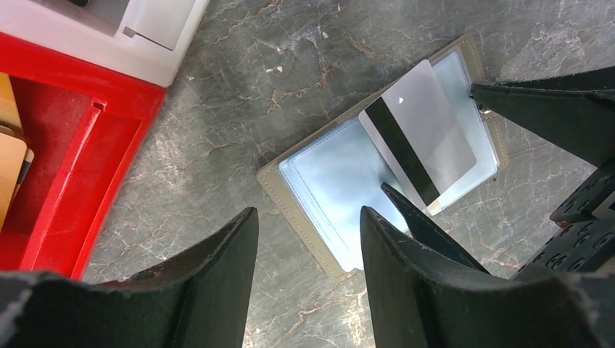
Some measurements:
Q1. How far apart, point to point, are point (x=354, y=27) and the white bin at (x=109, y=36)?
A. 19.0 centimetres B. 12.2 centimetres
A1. B

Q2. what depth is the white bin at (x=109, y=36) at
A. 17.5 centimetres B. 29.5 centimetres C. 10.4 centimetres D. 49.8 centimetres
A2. C

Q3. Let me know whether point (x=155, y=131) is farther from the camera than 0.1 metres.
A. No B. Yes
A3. B

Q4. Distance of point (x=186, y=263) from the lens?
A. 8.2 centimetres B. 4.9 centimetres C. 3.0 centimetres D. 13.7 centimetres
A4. A

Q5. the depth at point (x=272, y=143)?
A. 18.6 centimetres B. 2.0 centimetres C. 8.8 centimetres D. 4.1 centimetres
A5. A

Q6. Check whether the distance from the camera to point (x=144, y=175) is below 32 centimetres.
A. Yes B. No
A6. A

